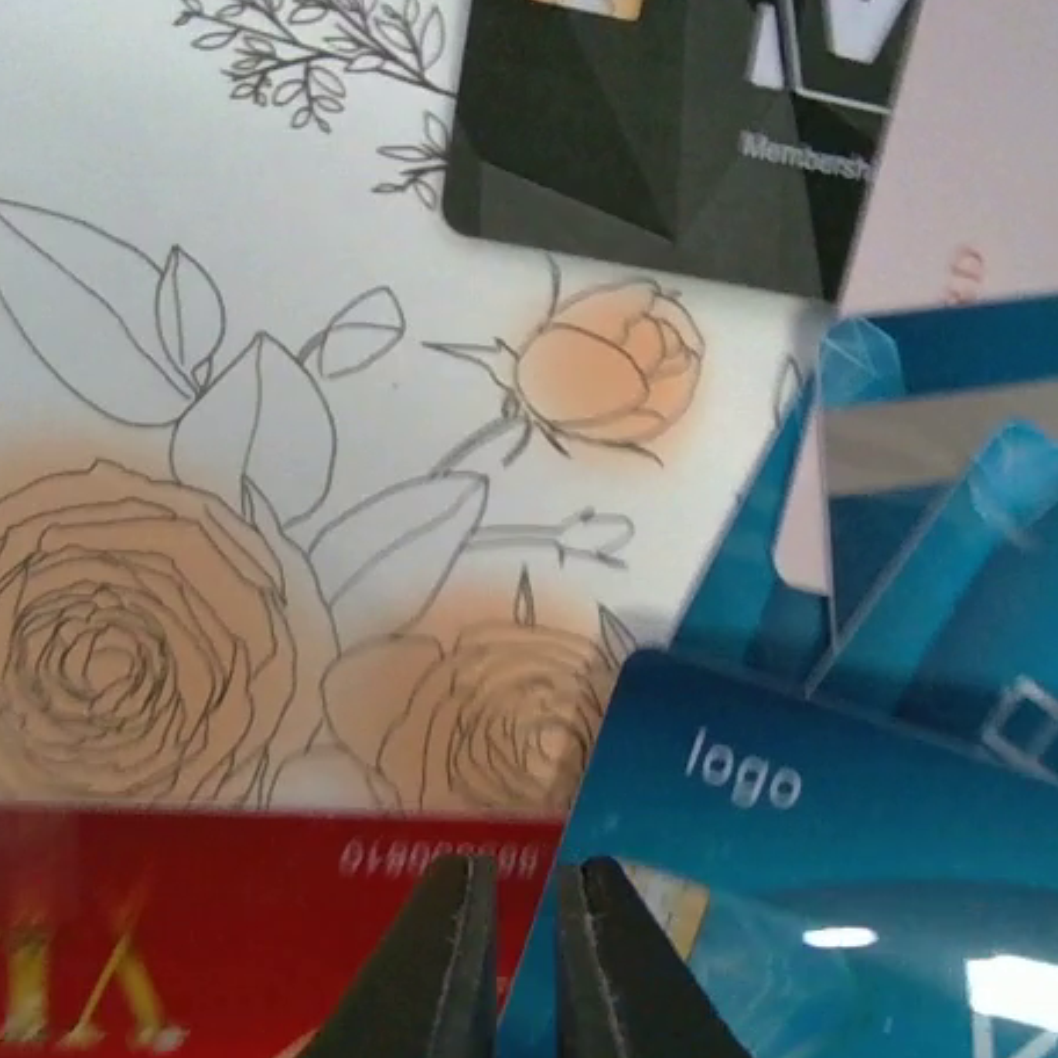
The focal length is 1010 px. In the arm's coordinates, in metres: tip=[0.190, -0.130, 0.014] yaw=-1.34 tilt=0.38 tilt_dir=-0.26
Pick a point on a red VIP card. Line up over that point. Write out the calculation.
Red VIP card: at (38, 957)
Spot straight below the gripper: (512, 868)
Offset right in the image ≈ -0.048 m
Offset up in the image ≈ -0.006 m
Image right, in the arm's axes = (cos(yaw), sin(yaw)) = (cos(-1.34), sin(-1.34)) = (0.229, -0.973)
Image up, in the arm's axes = (-sin(yaw), cos(yaw)) = (0.973, 0.229)
Move = offset right × image right + offset up × image up = -0.048 × (0.229, -0.973) + (-0.006) × (0.973, 0.229) = (-0.017, 0.045) m
Goal = tip + move = (0.190, -0.130) + (-0.017, 0.045) = (0.173, -0.085) m
Length of the move = √((-0.017)² + 0.045²) = 0.048 m
Lined up before the move (within 0.02 m)? 0.048 ≥ 0.02, so no
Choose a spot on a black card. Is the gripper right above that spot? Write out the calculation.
Black card: at (674, 114)
Spot straight below the gripper: (512, 868)
Offset right in the image ≈ 0.017 m
Offset up in the image ≈ 0.075 m
Image right, in the arm's axes = (cos(yaw), sin(yaw)) = (cos(-1.34), sin(-1.34)) = (0.229, -0.973)
Image up, in the arm's axes = (-sin(yaw), cos(yaw)) = (0.973, 0.229)
Move = offset right × image right + offset up × image up = 0.017 × (0.229, -0.973) + 0.075 × (0.973, 0.229) = (0.077, 0.001) m
Goal = tip + move = (0.190, -0.130) + (0.077, 0.001) = (0.267, -0.129) m
Length of the move = √(0.077² + 0.001²) = 0.077 m
Lined up (within 0.02 m)? 0.077 ≥ 0.02, so no
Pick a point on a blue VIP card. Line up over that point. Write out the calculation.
Blue VIP card: at (1056, 641)
Spot straight below the gripper: (512, 868)
Offset right in the image ≈ 0.059 m
Offset up in the image ≈ 0.022 m
Image right, in the arm's axes = (cos(yaw), sin(yaw)) = (cos(-1.34), sin(-1.34)) = (0.229, -0.973)
Image up, in the arm's axes = (-sin(yaw), cos(yaw)) = (0.973, 0.229)
Move = offset right × image right + offset up × image up = 0.059 × (0.229, -0.973) + 0.022 × (0.973, 0.229) = (0.035, -0.052) m
Goal = tip + move = (0.190, -0.130) + (0.035, -0.052) = (0.225, -0.182) m
Length of the move = √(0.035² + (-0.052)²) = 0.063 m
Lined up before the move (within 0.02 m)? 0.063 ≥ 0.02, so no
